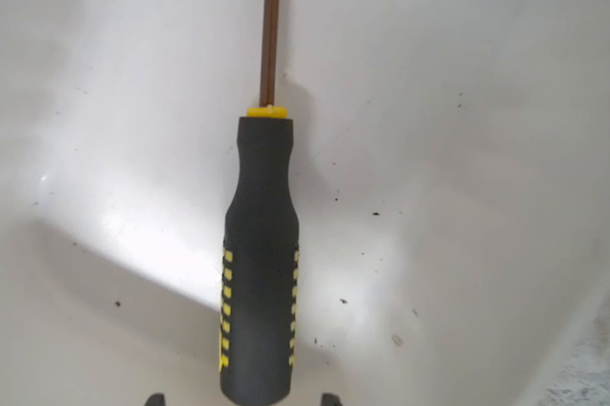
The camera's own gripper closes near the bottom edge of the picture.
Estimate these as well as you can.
<question>Describe the move, relative to the hand, that would put the fingertips at the screwdriver at (x=261, y=255). Give it in cm.</question>
<answer>0.0 cm to the left, 0.5 cm up, 4.4 cm forward.</answer>
